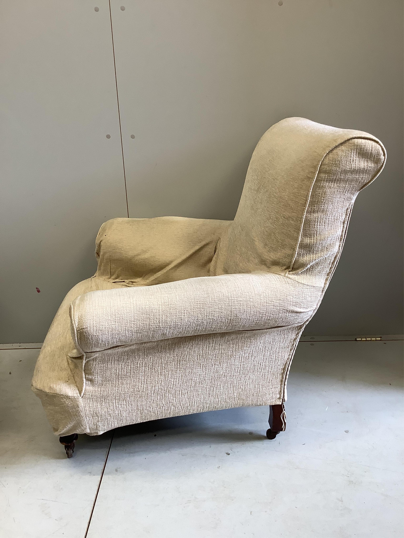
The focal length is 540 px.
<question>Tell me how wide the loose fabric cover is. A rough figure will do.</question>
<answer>0.6 m</answer>
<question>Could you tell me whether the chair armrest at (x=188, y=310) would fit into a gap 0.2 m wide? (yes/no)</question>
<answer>Yes</answer>
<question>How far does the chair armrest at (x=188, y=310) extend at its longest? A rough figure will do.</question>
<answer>0.6 m</answer>
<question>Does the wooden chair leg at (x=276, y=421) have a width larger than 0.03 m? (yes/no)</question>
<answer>Yes</answer>
